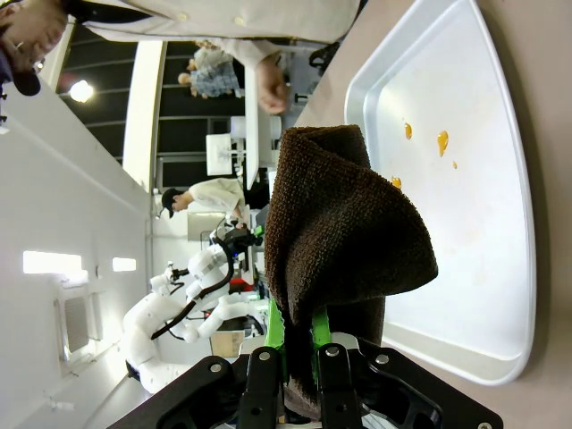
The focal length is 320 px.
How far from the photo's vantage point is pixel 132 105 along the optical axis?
5.274m

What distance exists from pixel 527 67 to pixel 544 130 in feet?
0.167

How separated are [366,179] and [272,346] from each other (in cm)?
6.6

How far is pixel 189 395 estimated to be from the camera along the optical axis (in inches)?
3.19

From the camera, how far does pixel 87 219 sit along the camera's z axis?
9.975ft

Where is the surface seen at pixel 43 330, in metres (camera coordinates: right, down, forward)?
(-1.876, 0.844, 1.915)

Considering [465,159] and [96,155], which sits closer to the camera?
[465,159]

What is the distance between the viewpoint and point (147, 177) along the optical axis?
534.1cm

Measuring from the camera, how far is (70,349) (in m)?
2.274

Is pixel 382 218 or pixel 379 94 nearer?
pixel 382 218

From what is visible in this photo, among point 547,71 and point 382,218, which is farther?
point 547,71

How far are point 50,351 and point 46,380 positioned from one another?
24.7 cm

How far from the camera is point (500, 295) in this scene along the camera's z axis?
22.2cm

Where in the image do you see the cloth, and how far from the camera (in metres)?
(339, 214), 0.112 metres

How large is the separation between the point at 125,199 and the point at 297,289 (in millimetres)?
4868

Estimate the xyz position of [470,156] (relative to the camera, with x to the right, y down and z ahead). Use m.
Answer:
(0.164, -0.057, 0.256)

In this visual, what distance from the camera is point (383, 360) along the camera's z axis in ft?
0.312

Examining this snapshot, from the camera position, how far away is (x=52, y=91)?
2.151 m
